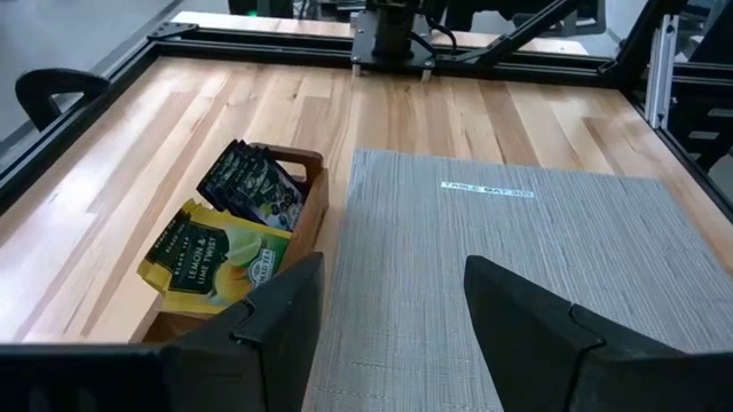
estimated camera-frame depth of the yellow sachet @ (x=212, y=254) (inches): 9.6
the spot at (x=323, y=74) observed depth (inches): 22.4
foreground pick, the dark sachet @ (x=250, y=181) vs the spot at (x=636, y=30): dark sachet @ (x=250, y=181)
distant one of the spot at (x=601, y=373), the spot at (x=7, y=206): spot at (x=7, y=206)
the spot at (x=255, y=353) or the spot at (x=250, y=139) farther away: spot at (x=250, y=139)
